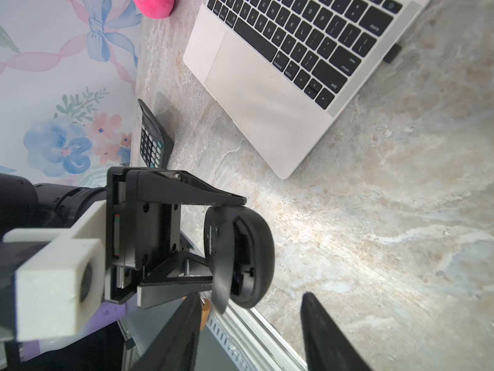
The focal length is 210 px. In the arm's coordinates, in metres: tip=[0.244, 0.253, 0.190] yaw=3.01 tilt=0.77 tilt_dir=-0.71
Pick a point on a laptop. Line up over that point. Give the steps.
Laptop: pixel (283, 58)
Going straight down, the gripper lands at: (354, 225)
Offset right in the image ≈ -0.089 m
Offset up in the image ≈ 0.189 m
Image right, in the arm's axes = (cos(yaw), sin(yaw)) = (cos(3.01), sin(3.01)) = (-0.991, 0.131)
Image up, in the arm's axes = (-sin(yaw), cos(yaw)) = (-0.131, -0.991)
Move = offset right × image right + offset up × image up = -0.089 × (-0.991, 0.131) + 0.189 × (-0.131, -0.991) = (0.063, -0.199) m
Target = tip + move = (0.244, 0.253) + (0.063, -0.199) = (0.307, 0.054) m
Distance to move = √(0.063² + (-0.199)²) = 0.209 m
Lined up already (within 0.02 m)? 0.209 ≥ 0.02, so no
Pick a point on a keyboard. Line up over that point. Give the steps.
Keyboard: pixel (316, 39)
Going straight down, the gripper lands at: (354, 225)
Offset right in the image ≈ -0.045 m
Offset up in the image ≈ 0.196 m
Image right, in the arm's axes = (cos(yaw), sin(yaw)) = (cos(3.01), sin(3.01)) = (-0.991, 0.131)
Image up, in the arm's axes = (-sin(yaw), cos(yaw)) = (-0.131, -0.991)
Move = offset right × image right + offset up × image up = -0.045 × (-0.991, 0.131) + 0.196 × (-0.131, -0.991) = (0.019, -0.200) m
Target = tip + move = (0.244, 0.253) + (0.019, -0.200) = (0.263, 0.053) m
Distance to move = √(0.019² + (-0.200)²) = 0.201 m
Lined up already (within 0.02 m)? 0.201 ≥ 0.02, so no
